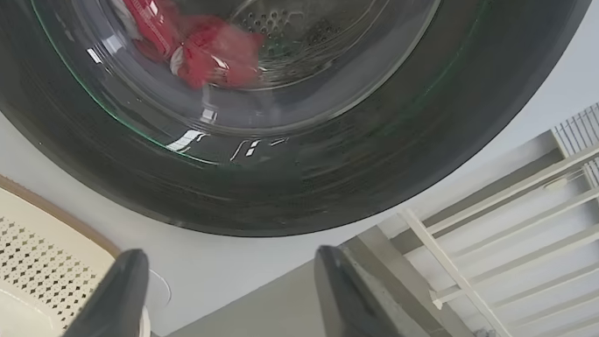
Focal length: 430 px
* **the white slatted rack at [588, 235] distance from lens:** 1.55 m
* **the point at [4, 268] distance from lens:** 0.46 m
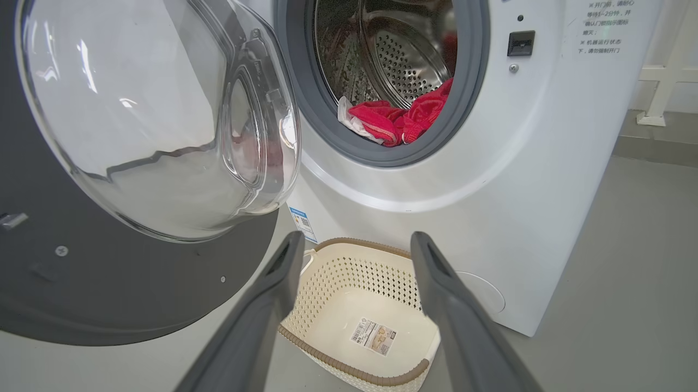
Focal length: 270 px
* **the point at [497, 81] distance from lens:** 0.30 m
* **the basket at [354, 274] distance from lens:** 0.58 m
